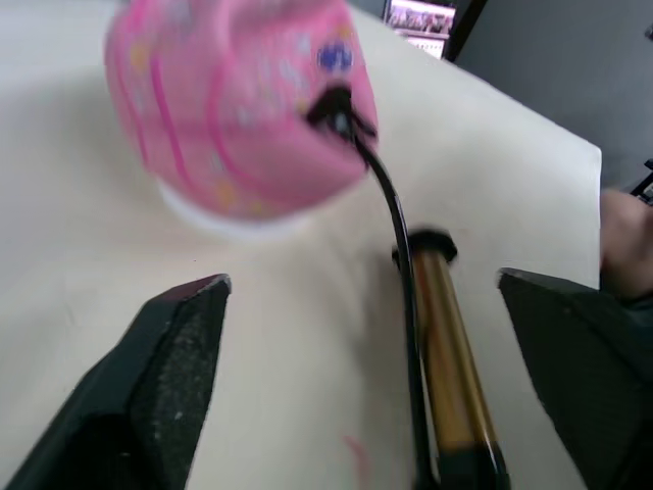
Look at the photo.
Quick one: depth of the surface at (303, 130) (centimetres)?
Roughly 19.2 cm from the viewpoint.
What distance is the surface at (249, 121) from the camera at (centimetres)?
Approximately 17.4 cm.
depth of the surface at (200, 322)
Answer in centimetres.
Depth: 7.9 cm.
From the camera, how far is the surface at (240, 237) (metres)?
I'd estimate 0.255 m.
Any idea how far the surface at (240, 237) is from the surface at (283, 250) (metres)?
~0.028 m
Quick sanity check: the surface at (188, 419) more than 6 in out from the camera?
No.
